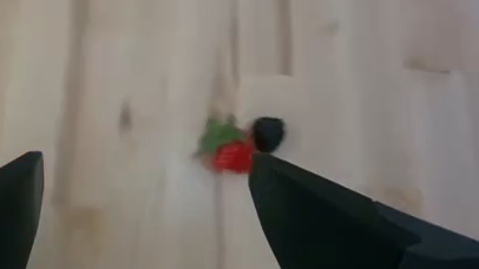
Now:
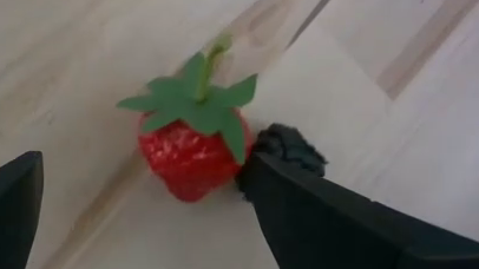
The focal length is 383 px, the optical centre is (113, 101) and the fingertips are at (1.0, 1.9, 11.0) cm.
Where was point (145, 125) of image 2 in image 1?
[209, 156]
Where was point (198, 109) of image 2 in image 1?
[222, 138]
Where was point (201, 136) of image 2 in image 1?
[230, 144]
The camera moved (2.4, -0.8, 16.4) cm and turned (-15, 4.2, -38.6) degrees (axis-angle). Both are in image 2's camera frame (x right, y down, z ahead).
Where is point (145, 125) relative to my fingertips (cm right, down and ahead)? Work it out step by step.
Same point in image 1: (209, 156)
Lens distortion: small
Without the rotation = (209, 156) rotated by (15, -4.2, 38.6) degrees = (159, 100)
Shift in y = 100 − 125 = -25 px
Pixels from centre = 100 − 101 = -1 px
Depth = (focal length × move down − pixels from centre × move ahead) / shift = (383 × (-0.8) − (-1) × 16.4) / (-25) = (-306.4 − (-16.4)) / (-25) = -290 / (-25) = 11.6 cm
Right of the camera = (x − centre x) × depth / focal length = (145 − 113) × 11.6 / 383 = 1.0 cm
Down from the camera = (y − centre y) × depth / focal length = (125 − 101) × 11.6 / 383 = 0.7 cm
From the fingertips = (right, down, depth) − fingertips = (1.0, 0.7, 11.6) − (1.0, 1.9, 11.0) = (0.0, -1.2, 0.6) cm
Between the fingers? maybe
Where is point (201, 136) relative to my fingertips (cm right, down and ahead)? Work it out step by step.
Same point in image 1: (230, 144)
Lens distortion: small
Without the rotation = (230, 144) rotated by (15, -4.2, 38.6) degrees = (182, 103)
Shift in y = 103 − 136 = -33 px
Pixels from centre = 103 − 101 = 2 px
Depth = (focal length × move down − pixels from centre × move ahead) / shift = (383 × (-0.8) − 2 × 16.4) / (-33) = (-306.4 − 32.8) / (-33) = -339.2 / (-33) = 10.3 cm
Right of the camera = (x − centre x) × depth / focal length = (201 − 113) × 10.3 / 383 = 2.4 cm
Down from the camera = (y − centre y) × depth / focal length = (136 − 101) × 10.3 / 383 = 0.9 cm
From the fingertips = (right, down, depth) − fingertips = (2.4, 0.9, 10.3) − (1.0, 1.9, 11.0) = (1.4, -1.0, -0.7) cm
Between the fingers? maybe
